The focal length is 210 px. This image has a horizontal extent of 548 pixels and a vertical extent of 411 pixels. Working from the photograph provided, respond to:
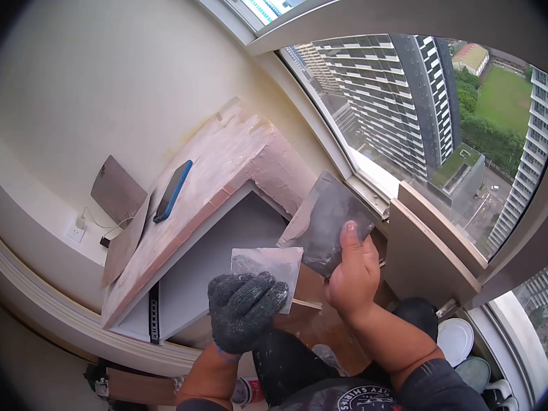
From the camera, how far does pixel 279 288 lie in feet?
0.817

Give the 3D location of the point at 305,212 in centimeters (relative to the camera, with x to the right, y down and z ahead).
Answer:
(4.0, 0.9, 26.4)

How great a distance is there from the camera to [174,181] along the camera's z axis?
48.1 cm

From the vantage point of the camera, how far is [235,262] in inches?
12.54

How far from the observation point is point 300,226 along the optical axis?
0.880 feet

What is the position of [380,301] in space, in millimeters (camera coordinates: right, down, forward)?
(459, 417, 757)

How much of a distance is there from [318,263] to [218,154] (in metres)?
0.279

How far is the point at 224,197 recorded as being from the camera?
1.051 ft

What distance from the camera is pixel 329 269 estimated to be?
258 mm

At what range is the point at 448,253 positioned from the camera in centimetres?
32.3

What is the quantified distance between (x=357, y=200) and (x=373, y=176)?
55.20 inches

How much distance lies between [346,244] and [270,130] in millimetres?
204

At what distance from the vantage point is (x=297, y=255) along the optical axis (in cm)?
27.0

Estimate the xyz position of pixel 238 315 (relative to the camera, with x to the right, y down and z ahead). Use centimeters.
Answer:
(-4.6, 14.0, 23.9)

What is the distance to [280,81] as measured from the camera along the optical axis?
0.626m

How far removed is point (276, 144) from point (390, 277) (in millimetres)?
713
